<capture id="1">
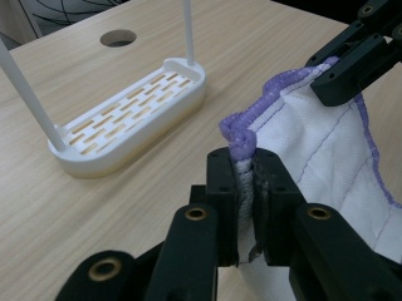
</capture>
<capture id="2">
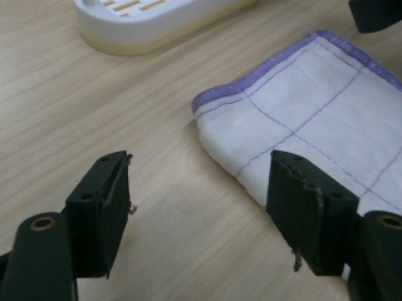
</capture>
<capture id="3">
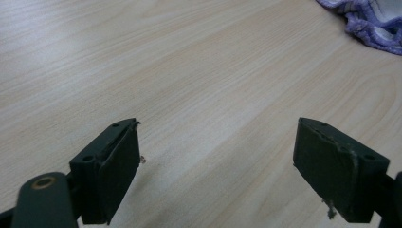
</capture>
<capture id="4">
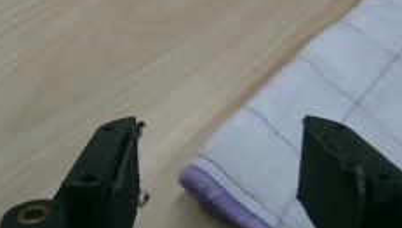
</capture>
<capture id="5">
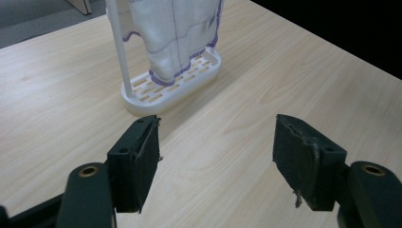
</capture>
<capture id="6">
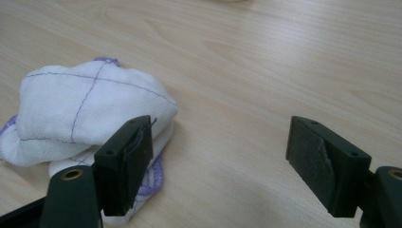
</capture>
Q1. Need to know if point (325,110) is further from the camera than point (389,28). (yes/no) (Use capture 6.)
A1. no

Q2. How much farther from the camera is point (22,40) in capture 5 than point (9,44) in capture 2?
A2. 1046 millimeters

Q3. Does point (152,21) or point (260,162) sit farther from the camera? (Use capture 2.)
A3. point (152,21)

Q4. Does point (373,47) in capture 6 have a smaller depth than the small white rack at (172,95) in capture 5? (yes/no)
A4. yes

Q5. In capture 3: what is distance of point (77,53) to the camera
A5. 153 millimeters

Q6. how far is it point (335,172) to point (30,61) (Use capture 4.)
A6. 155 millimeters

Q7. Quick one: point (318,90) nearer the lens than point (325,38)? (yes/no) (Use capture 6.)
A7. yes

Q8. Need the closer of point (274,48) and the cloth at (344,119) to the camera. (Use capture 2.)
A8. the cloth at (344,119)

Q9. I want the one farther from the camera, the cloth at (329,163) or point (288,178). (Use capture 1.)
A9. the cloth at (329,163)

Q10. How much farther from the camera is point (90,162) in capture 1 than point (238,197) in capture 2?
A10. 81 millimeters

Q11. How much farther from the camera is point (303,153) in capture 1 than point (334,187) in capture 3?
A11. 50 millimeters

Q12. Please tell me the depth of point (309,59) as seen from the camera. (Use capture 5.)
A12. 405 millimeters

